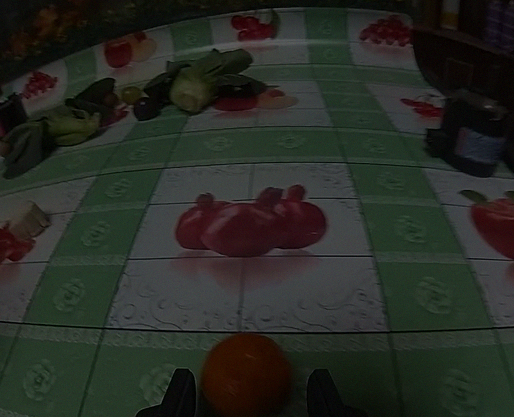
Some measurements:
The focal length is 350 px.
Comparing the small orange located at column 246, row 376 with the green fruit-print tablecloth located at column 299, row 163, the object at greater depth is the green fruit-print tablecloth.
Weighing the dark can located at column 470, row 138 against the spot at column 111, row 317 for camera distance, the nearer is the spot at column 111, row 317.
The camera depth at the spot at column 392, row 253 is 7.0 inches.
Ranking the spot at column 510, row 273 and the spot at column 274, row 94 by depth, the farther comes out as the spot at column 274, row 94.
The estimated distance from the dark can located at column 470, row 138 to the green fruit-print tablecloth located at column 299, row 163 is 5.3 inches.
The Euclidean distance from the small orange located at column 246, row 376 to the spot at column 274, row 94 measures 13.0 inches.
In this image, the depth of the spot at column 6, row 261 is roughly 7.9 inches.
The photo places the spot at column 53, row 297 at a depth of 6.7 inches.
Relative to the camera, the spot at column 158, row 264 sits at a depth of 7.2 inches.
